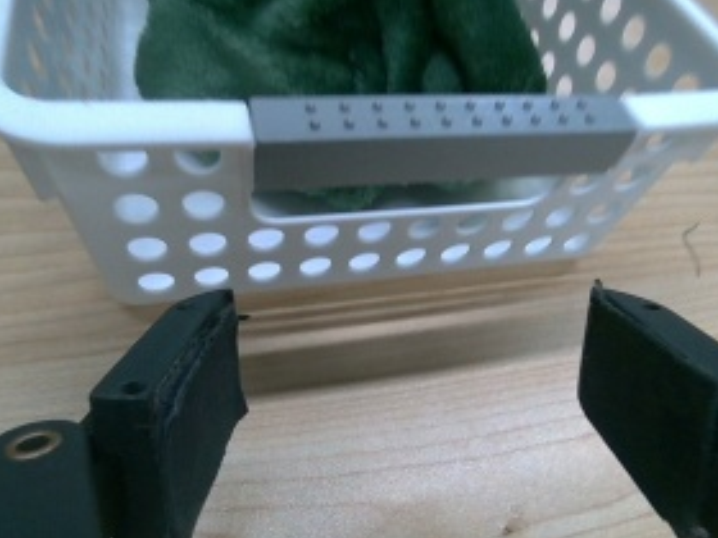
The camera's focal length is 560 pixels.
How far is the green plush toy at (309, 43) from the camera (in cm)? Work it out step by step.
Physical size: about 12.1 cm
Opposite edges: (139, 43), (532, 43)
Size in the image = 532 - 139 = 393 px
Depth = focal length * physical size / size in the image = 560 * 12.1 / 393 = 17.2 cm
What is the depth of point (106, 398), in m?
0.066
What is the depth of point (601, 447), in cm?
15.7
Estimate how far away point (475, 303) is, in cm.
17.8
